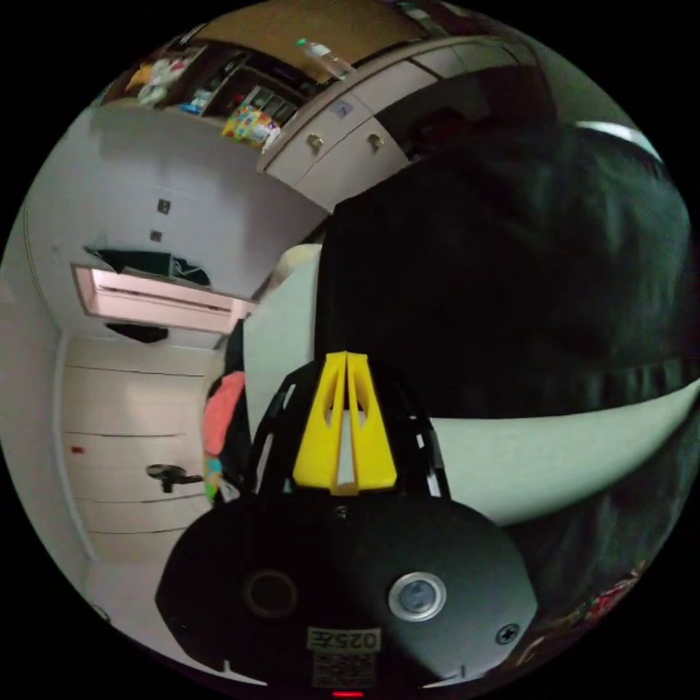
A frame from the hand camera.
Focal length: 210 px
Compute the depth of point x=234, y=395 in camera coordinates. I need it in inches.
27.9
